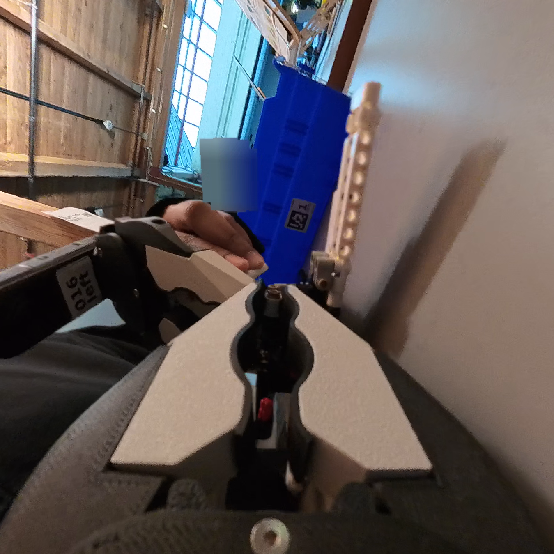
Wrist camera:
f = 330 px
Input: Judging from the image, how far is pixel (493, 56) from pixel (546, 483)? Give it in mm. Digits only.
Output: 157
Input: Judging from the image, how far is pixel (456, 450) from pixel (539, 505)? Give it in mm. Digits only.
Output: 22
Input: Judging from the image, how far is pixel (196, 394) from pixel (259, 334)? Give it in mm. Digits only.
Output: 65
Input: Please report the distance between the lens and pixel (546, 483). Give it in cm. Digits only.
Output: 6.5
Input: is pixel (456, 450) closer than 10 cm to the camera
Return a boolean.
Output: True
